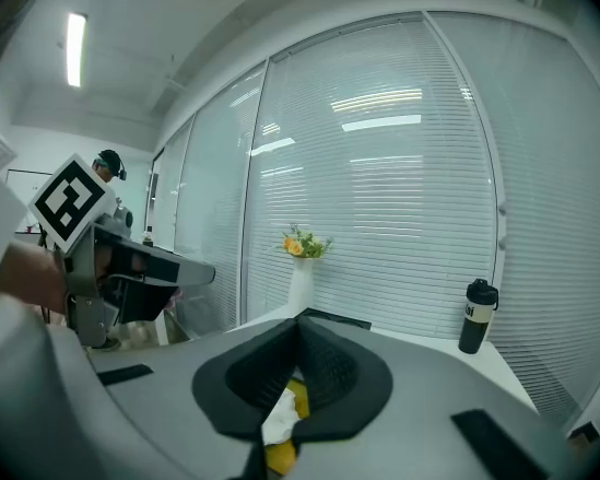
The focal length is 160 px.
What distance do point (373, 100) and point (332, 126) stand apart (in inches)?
8.32

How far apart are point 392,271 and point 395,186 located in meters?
0.295

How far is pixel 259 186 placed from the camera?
32.80 inches

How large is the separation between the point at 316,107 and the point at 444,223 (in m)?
0.748

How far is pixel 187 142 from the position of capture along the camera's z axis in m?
1.444

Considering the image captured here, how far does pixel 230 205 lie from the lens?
37.83 inches

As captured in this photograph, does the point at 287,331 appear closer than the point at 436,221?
Yes

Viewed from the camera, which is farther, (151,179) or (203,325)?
(151,179)

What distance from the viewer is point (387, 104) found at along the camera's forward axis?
0.504 m

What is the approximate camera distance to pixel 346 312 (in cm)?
59.0

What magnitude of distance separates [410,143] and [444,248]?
0.383 meters

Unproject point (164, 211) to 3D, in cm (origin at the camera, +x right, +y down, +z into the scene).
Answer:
(-167.8, -34.1, 169.8)

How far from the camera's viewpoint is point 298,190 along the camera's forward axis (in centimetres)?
71.1

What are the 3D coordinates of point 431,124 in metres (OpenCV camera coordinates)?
(0.479, -0.420, 0.426)

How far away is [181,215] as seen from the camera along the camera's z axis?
4.494ft

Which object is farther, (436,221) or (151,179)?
(151,179)

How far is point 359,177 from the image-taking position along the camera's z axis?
0.575m
